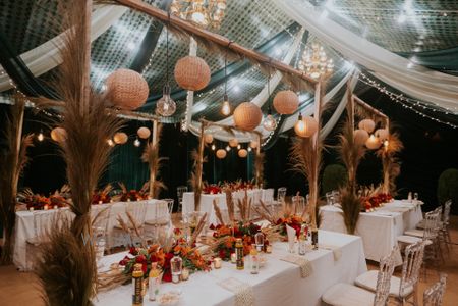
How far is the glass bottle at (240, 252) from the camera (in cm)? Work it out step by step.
Endpoints: (239, 237), (240, 270)
Physical size ≈ 24.6 cm
Size in the image = √((240 - 239)² + (270 - 237)²) = 33 px
Focal length ≈ 300 px
Distance from the camera = focal length × physical size / size in the image = 300 × 24.6 / 33 = 223.6 cm
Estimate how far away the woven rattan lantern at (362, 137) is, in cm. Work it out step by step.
Endpoints: (361, 129), (361, 145)
Physical size ≈ 26.1 cm
Size in the image = 145 - 129 = 16 px
Distance from the camera = focal length × physical size / size in the image = 300 × 26.1 / 16 = 489.4 cm
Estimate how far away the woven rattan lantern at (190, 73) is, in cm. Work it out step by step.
Endpoints: (173, 73), (210, 73)
Physical size ≈ 30.8 cm
Size in the image = 210 - 173 = 37 px
Distance from the camera = focal length × physical size / size in the image = 300 × 30.8 / 37 = 249.7 cm
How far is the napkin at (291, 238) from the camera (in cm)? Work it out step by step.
Endpoints: (289, 225), (292, 253)
Physical size ≈ 25.1 cm
Size in the image = √((292 - 289)² + (253 - 225)²) = 28 px
Distance from the camera = focal length × physical size / size in the image = 300 × 25.1 / 28 = 268.9 cm
